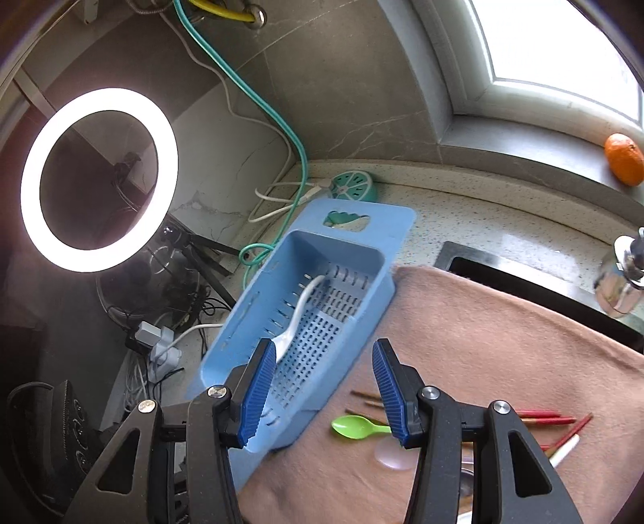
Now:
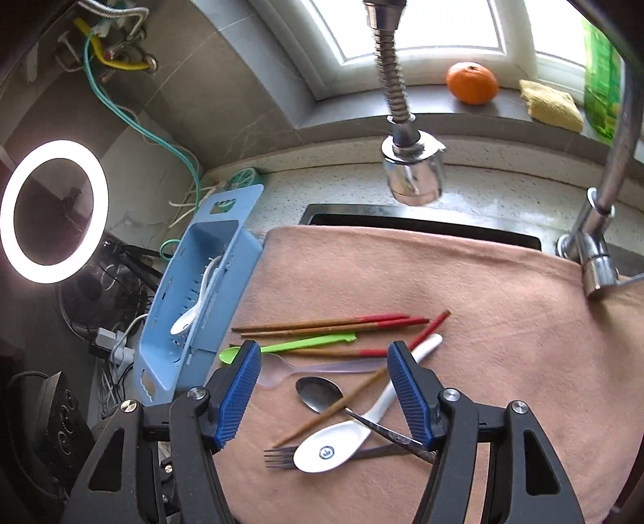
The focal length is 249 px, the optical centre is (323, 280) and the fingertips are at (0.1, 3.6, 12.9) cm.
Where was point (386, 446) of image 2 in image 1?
out of view
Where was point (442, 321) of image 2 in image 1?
[584, 424]
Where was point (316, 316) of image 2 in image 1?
[472, 401]
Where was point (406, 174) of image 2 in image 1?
[623, 287]
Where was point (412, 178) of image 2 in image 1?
[625, 292]
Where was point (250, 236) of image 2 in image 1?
[388, 271]
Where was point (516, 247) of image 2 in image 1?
[640, 355]
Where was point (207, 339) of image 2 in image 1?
[317, 398]
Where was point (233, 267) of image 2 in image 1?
[370, 311]
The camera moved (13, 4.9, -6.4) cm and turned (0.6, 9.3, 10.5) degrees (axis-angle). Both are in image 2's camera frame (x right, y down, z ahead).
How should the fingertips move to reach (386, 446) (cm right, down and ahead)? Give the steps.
In image 1: out of view, so can't triangulate
Depth ≈ 17.3 cm
Right of the camera ≈ 5.4 cm
Down from the camera ≈ 14.1 cm
Offset = (right, down, depth) − fingertips = (5.4, 14.1, 17.3) − (0.1, 3.6, 12.9) = (5.3, 10.5, 4.4) cm
Between the fingers? no
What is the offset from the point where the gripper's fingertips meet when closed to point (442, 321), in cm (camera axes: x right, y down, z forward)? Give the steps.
In image 1: (584, 424)
Lens distortion: too large to triangulate
Depth ≈ 19.2 cm
Right of the camera ≈ 10.0 cm
Down from the camera ≈ 3.5 cm
Offset = (right, down, depth) − fingertips = (10.0, 3.5, 19.2) − (0.1, 3.6, 12.9) = (9.9, -0.1, 6.3) cm
Between the fingers? no
